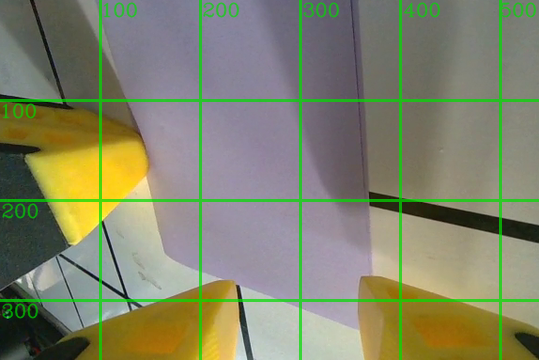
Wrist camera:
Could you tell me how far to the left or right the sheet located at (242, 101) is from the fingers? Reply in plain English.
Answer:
That's 1.5 cm to the left.
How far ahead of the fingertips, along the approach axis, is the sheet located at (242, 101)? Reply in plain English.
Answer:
3.4 cm or so.
